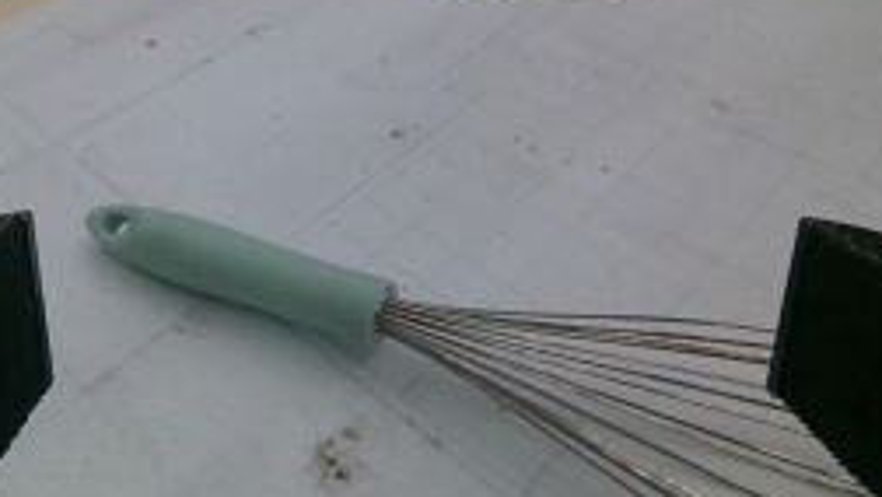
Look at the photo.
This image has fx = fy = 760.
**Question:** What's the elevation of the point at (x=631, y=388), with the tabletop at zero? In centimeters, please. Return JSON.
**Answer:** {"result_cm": 0.0}

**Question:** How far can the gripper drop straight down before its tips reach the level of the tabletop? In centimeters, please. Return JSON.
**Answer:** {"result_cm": 12.9}

